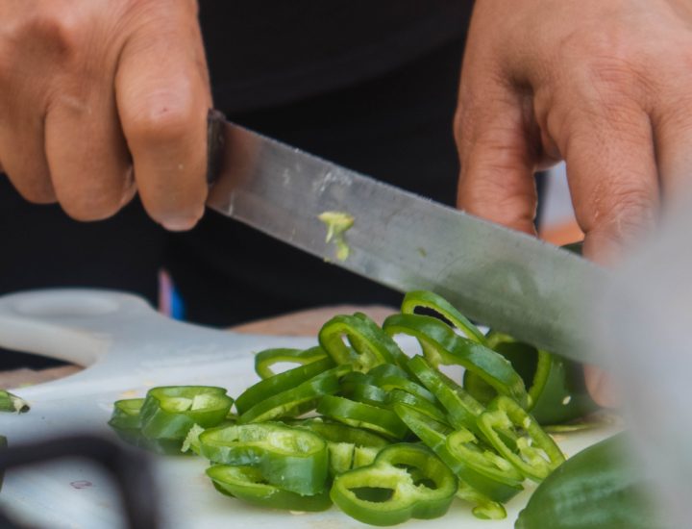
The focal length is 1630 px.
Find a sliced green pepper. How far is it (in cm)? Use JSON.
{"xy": [459, 353], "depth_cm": 61.2}
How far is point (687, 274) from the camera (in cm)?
47.7
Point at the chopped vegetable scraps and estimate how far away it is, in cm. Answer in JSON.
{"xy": [337, 231], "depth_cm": 67.6}
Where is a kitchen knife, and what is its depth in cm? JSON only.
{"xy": [406, 240], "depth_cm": 66.2}
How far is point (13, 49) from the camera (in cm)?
65.2
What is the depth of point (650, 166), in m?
0.621
